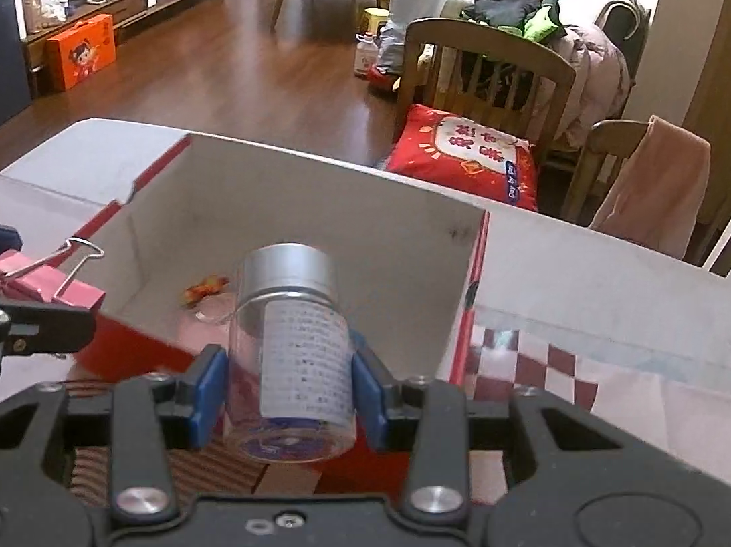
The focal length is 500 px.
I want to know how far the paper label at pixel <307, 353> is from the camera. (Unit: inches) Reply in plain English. 5.1 inches from the camera.
